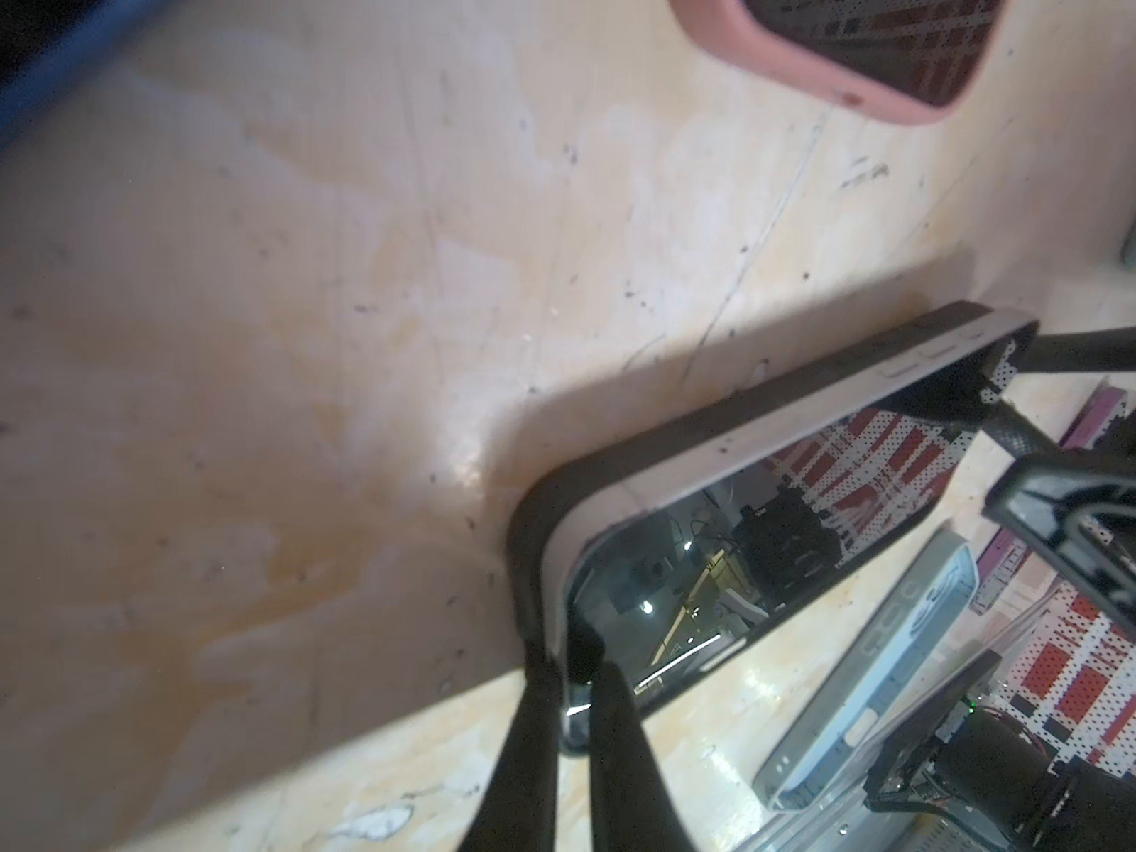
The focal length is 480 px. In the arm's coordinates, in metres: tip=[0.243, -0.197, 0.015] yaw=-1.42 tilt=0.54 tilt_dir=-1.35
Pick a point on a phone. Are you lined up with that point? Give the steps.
Phone: at (665, 581)
Where the gripper would land: (540, 652)
Error right in the picture ≈ 0.026 m
Error up in the picture ≈ 0.013 m
Picture right, in the arm's axes = (cos(yaw), sin(yaw)) = (cos(-1.42), sin(-1.42)) = (0.150, -0.989)
Picture up, in the arm's axes = (-sin(yaw), cos(yaw)) = (0.989, 0.150)
Move = error right · picture right + error up · picture up = 0.026 · (0.150, -0.989) + 0.013 · (0.989, 0.150) = (0.017, -0.024) m
New position = tip + move = (0.243, -0.197) + (0.017, -0.024) = (0.260, -0.221) m
Distance to move = √(0.017² + (-0.024)²) = 0.029 m
Lined up (within 0.02 m)? 0.029 ≥ 0.02, so no
